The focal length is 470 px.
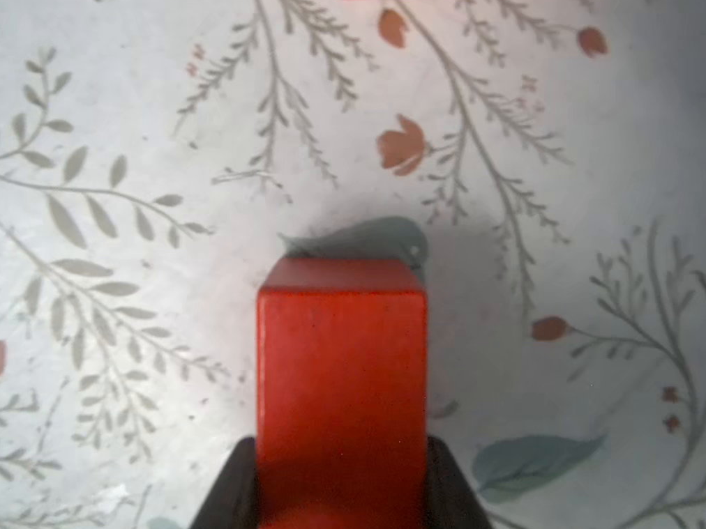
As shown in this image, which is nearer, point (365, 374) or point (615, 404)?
point (365, 374)

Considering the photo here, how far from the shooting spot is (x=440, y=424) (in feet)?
0.385

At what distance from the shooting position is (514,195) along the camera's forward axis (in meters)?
0.107

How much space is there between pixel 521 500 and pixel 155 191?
110 millimetres

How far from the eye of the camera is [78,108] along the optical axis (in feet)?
0.328

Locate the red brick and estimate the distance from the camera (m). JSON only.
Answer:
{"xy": [342, 341], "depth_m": 0.080}

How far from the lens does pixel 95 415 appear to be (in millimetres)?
114

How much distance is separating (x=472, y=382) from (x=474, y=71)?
0.220 ft

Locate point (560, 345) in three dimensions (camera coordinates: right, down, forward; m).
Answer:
(0.048, 0.017, 0.114)

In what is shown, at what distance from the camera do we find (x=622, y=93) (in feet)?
0.337

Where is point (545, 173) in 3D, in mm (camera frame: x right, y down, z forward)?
(44, -20, 106)

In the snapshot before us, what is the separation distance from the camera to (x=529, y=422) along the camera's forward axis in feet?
0.386

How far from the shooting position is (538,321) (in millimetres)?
113

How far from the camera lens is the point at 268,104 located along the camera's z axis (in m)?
0.101

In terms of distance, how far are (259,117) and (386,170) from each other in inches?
1.20

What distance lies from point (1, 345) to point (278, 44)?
0.298 ft

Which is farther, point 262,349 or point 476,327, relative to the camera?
point 476,327
